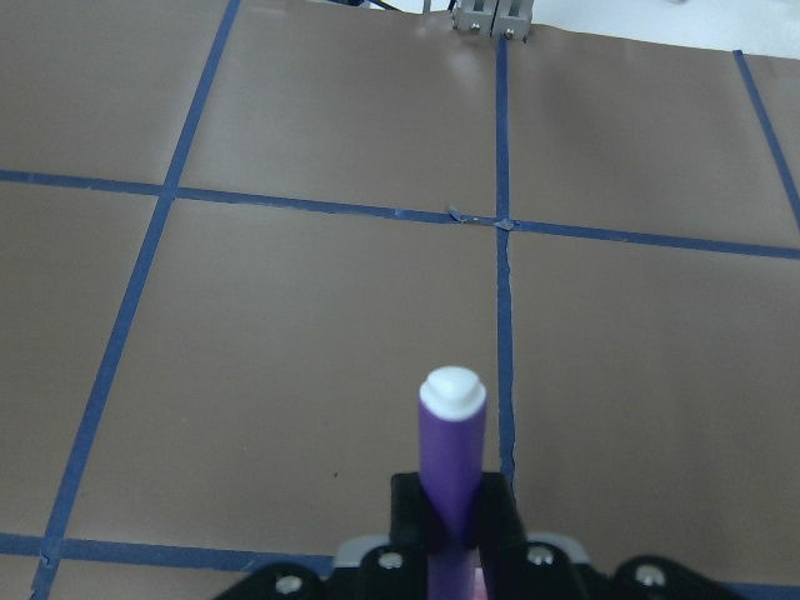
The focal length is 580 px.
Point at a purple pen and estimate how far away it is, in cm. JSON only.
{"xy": [451, 393], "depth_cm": 12.7}
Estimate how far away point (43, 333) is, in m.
0.358
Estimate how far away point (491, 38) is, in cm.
53.1
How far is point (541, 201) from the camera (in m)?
0.443
